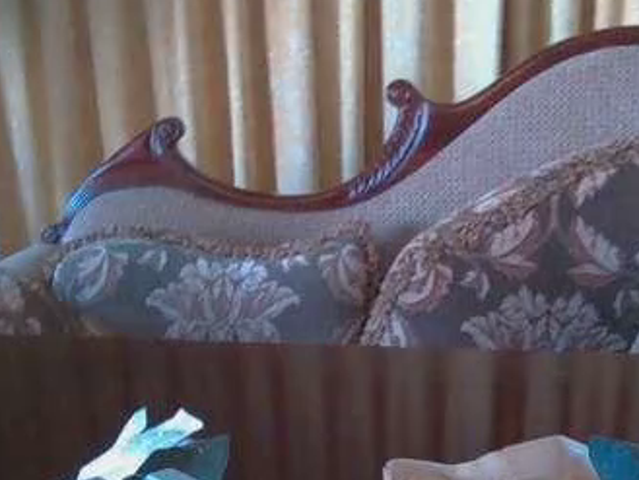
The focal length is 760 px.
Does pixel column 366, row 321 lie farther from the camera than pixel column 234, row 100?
Nope.
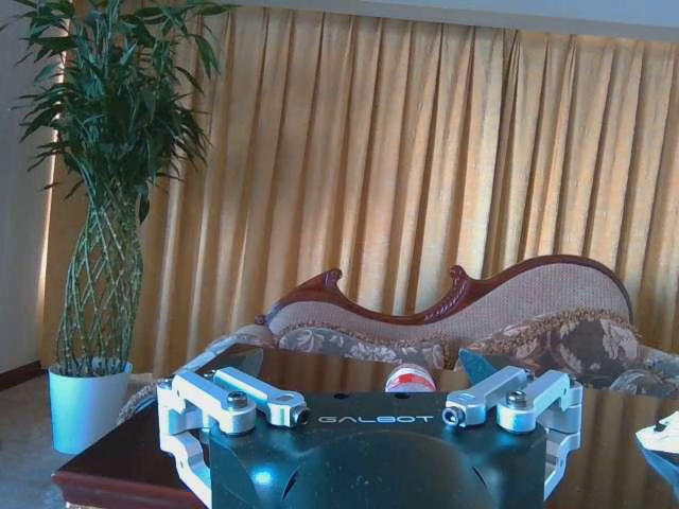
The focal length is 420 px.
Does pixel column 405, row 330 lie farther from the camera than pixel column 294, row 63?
Nope.
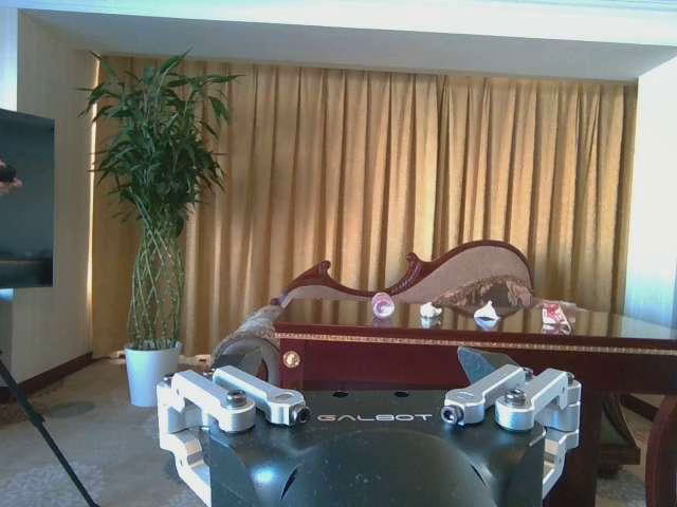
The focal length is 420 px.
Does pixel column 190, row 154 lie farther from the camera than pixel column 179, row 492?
Yep.
